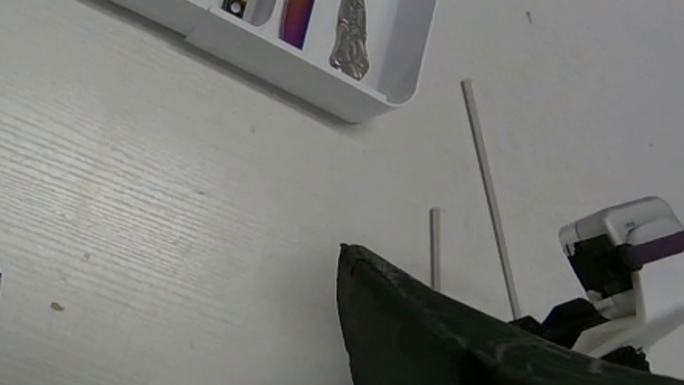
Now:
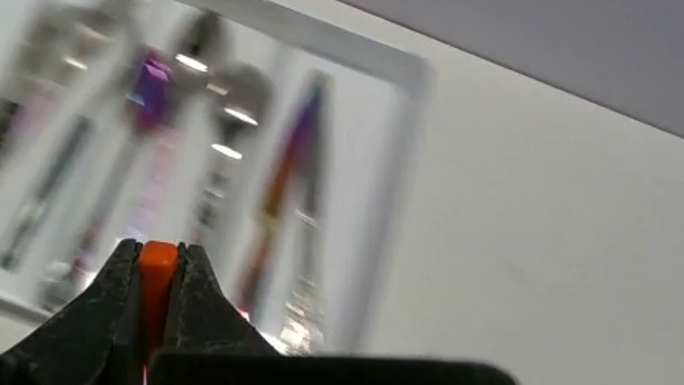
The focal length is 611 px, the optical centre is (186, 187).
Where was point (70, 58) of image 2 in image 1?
out of view
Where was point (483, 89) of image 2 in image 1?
out of view
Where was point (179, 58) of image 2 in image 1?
out of view
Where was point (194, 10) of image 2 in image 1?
out of view
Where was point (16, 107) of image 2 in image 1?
out of view
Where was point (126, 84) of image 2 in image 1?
out of view
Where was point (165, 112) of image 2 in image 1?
out of view
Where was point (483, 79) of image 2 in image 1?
out of view
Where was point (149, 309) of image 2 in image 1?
on the gripper
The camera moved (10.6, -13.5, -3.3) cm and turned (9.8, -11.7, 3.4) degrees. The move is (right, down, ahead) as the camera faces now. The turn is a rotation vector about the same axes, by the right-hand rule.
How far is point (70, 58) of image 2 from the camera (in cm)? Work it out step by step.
Same point in image 1: out of view, so can't triangulate
Depth ≈ 44.6 cm
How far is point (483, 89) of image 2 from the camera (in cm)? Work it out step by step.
Same point in image 1: out of view, so can't triangulate
Depth ≈ 50.4 cm
